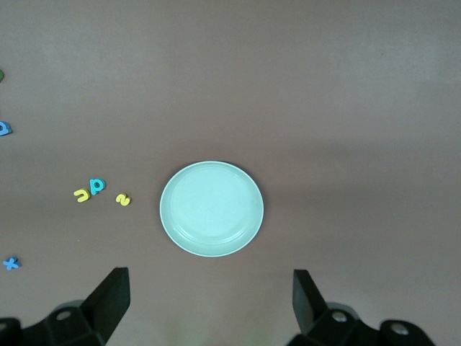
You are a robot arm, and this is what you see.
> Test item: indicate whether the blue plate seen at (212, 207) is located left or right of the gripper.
left
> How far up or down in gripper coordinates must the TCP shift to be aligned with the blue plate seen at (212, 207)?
down by 5.1 cm
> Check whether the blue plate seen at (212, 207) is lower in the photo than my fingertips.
no
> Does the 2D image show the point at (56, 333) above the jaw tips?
no
